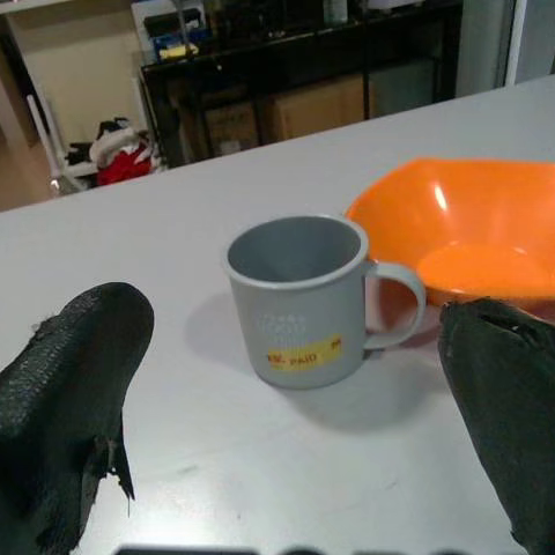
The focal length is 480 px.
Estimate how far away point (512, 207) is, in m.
0.366
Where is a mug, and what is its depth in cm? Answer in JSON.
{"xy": [302, 298], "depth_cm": 23.9}
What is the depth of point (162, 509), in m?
0.235
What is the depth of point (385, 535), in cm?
20.6
